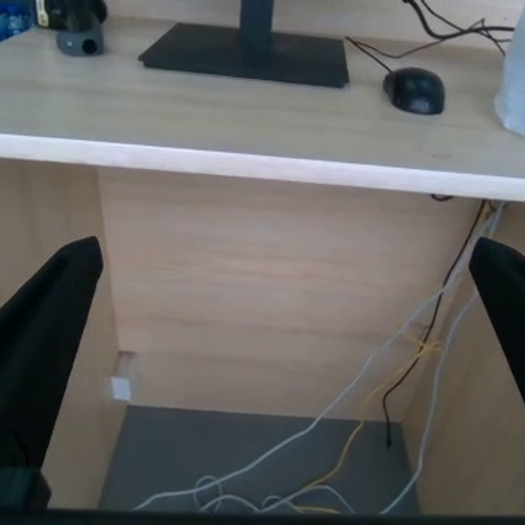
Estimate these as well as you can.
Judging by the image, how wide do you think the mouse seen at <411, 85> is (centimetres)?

roughly 5.3 cm

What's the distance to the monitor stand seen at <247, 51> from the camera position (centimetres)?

53.6 cm from the camera.

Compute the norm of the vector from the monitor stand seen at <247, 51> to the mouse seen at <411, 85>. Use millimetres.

About 197 mm, straight-line.

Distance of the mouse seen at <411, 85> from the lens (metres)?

About 0.441 m from the camera.

